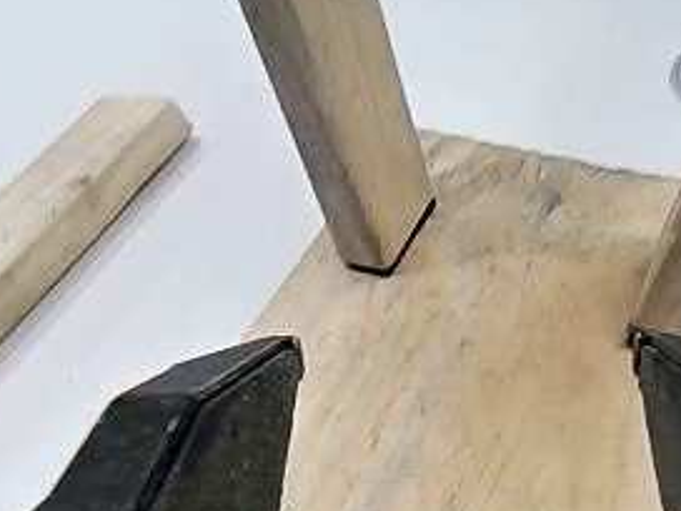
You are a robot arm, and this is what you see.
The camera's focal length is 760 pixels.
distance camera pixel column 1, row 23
0.452 metres.

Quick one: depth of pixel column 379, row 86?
Looks like 0.216 metres.

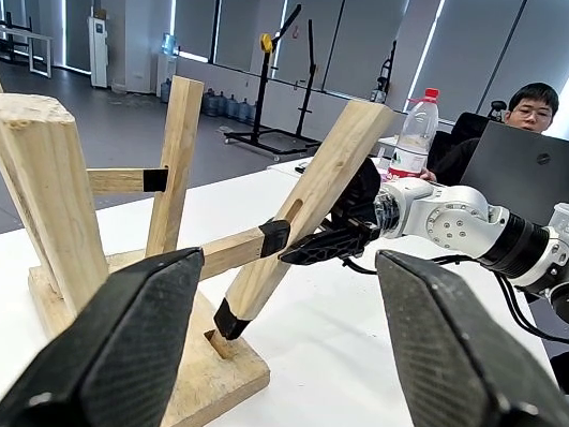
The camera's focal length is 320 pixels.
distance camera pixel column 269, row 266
0.265 metres.

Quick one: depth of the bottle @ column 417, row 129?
Looks like 0.856 metres.

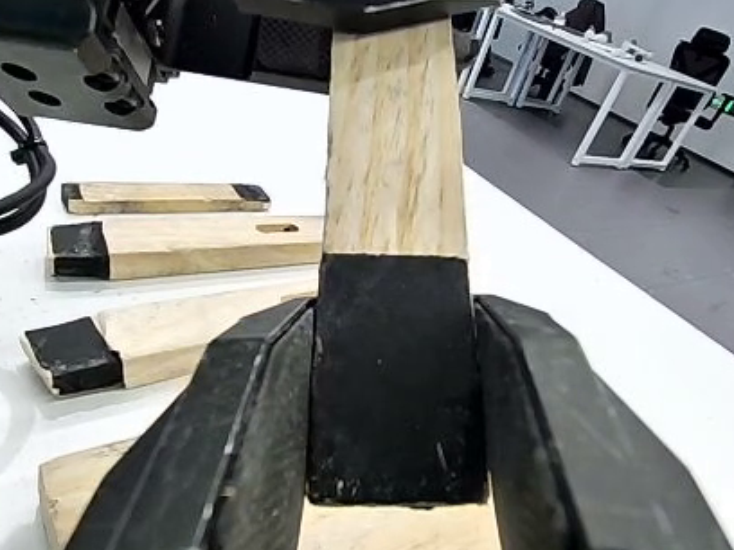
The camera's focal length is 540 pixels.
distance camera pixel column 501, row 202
0.573 metres.

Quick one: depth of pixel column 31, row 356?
Looks like 0.230 metres.

